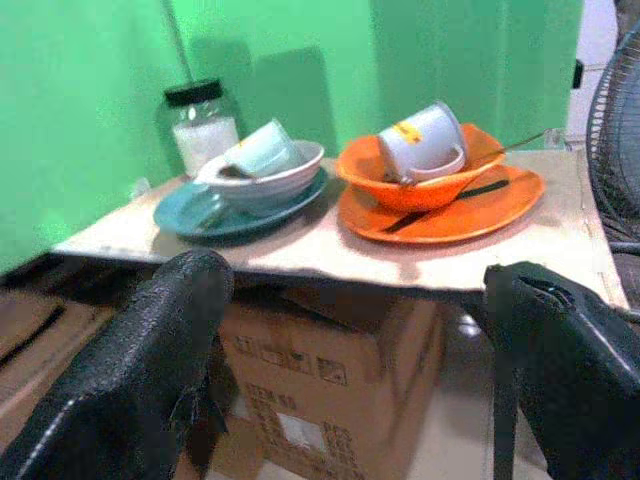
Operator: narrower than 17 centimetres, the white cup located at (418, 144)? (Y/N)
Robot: Y
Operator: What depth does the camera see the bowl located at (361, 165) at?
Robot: Looks like 484 millimetres.
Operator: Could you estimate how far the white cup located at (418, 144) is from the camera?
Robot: Approximately 430 millimetres.
